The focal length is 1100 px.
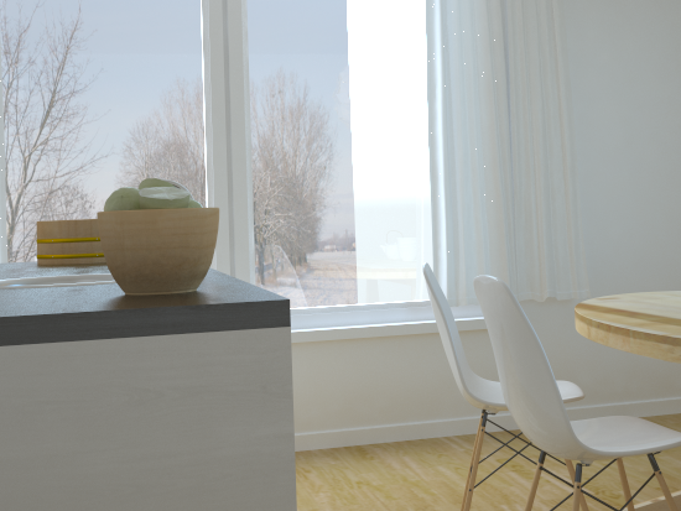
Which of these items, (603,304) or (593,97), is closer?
(603,304)

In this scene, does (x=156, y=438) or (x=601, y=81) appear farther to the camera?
(x=601, y=81)

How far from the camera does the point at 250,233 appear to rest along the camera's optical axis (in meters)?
5.14

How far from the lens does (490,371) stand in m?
5.32

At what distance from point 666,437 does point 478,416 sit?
2.52 meters

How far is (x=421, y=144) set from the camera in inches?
209

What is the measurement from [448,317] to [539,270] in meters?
1.64

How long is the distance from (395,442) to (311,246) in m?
0.99

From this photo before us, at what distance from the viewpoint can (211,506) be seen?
1.62 m

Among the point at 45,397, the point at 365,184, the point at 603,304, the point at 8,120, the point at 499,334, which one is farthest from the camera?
the point at 365,184

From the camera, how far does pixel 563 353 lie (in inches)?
213

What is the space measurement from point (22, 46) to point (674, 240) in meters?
3.29

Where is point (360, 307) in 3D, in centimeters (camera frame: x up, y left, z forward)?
(-24, -10, 526)

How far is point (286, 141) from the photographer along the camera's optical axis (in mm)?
5177

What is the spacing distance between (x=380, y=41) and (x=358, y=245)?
996mm

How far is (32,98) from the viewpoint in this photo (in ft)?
16.2

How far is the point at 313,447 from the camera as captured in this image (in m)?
5.14

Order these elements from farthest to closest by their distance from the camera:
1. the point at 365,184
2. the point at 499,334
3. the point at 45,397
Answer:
the point at 365,184
the point at 499,334
the point at 45,397

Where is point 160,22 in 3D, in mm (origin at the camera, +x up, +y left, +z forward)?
(1073, 831, 5035)

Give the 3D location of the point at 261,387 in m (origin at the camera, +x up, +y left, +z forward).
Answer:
(-0.19, 0.11, 1.63)

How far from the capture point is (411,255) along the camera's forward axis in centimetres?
532

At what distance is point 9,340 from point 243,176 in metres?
3.59

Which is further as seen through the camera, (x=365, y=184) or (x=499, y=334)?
(x=365, y=184)
